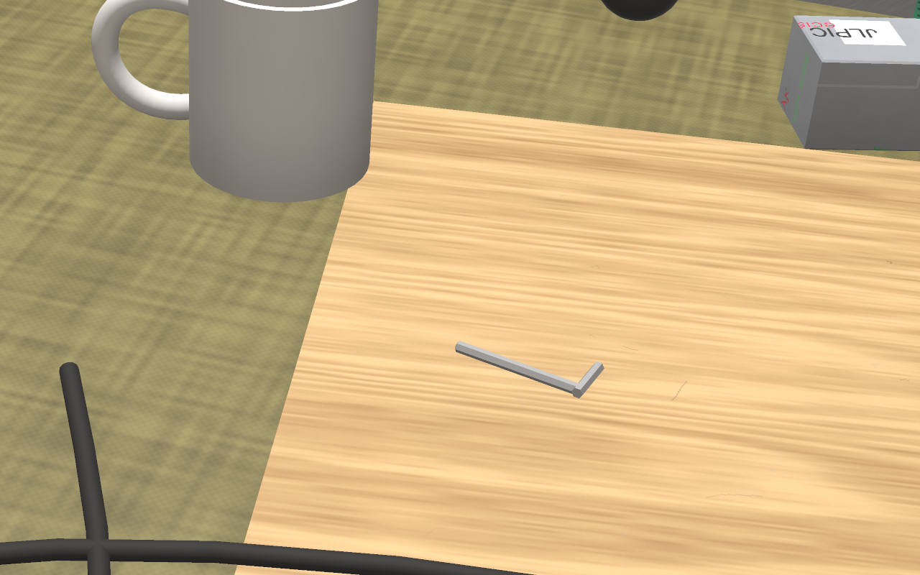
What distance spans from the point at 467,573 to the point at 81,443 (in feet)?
0.404

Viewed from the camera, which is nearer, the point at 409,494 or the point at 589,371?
the point at 409,494

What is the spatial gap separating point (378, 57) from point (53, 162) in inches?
6.43

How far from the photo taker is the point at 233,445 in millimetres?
544

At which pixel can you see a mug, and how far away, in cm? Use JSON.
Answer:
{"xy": [263, 91], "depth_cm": 64.1}

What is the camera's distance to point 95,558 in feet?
1.597

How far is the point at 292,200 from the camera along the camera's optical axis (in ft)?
2.186

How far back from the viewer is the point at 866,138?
73.4 cm

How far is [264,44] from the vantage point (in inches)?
24.84

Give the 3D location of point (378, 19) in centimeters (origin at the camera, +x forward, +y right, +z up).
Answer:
(81.2, -3.7, 12.2)

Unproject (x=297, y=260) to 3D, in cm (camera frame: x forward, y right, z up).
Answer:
(63.5, -5.8, 1.0)

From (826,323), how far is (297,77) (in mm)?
206

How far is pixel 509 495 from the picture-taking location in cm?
53.2

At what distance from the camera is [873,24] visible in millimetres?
745

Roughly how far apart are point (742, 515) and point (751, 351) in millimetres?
89

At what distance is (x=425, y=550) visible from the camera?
509 mm

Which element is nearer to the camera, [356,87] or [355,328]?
[355,328]

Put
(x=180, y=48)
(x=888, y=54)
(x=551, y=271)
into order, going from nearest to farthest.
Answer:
(x=551, y=271)
(x=888, y=54)
(x=180, y=48)
